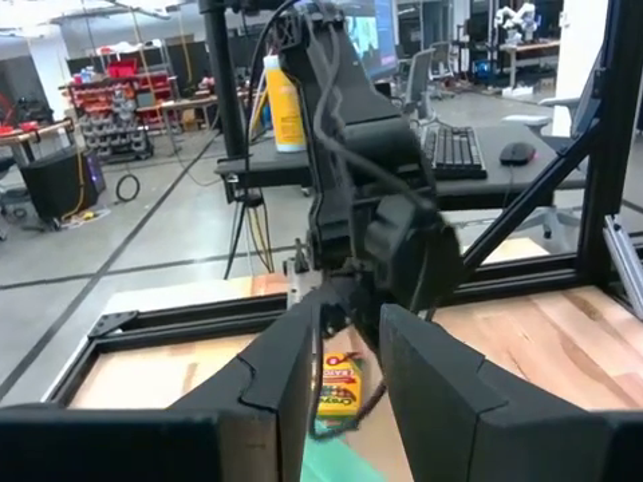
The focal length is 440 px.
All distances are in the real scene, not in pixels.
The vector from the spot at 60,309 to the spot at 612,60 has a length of 8.9 feet.
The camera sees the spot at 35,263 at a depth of 10.2 feet.
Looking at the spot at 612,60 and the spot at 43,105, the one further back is the spot at 43,105.
